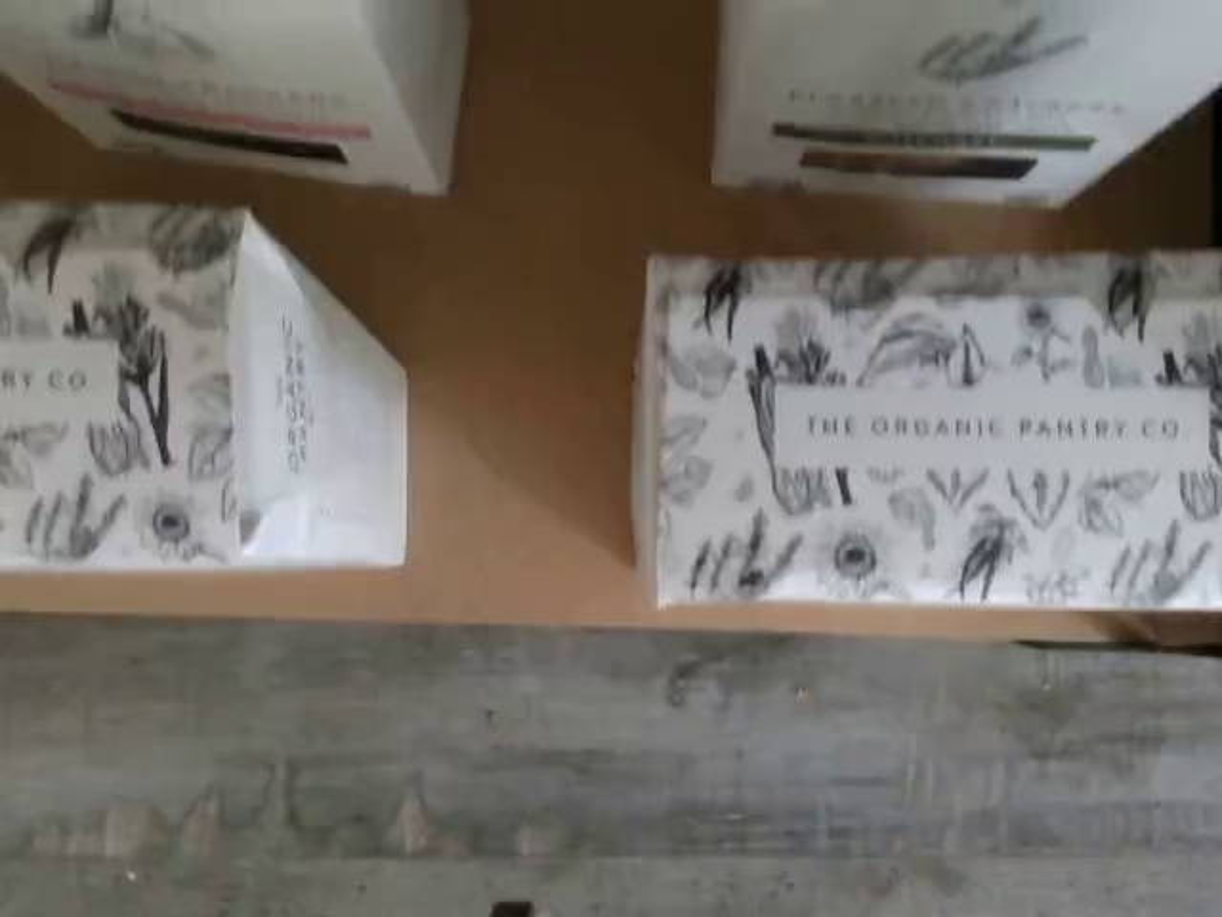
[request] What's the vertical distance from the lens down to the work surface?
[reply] 46.2 centimeters
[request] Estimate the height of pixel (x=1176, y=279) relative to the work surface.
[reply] 26.1 centimeters
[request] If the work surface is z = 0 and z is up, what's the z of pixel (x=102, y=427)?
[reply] 25.8 centimeters
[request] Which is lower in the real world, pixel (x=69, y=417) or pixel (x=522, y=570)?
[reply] Pixel (x=522, y=570)
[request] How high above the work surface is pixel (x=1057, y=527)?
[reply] 25.9 centimeters
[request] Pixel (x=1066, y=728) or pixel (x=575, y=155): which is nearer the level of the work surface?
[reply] Pixel (x=1066, y=728)
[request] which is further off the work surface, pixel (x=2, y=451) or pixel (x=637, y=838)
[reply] Pixel (x=2, y=451)
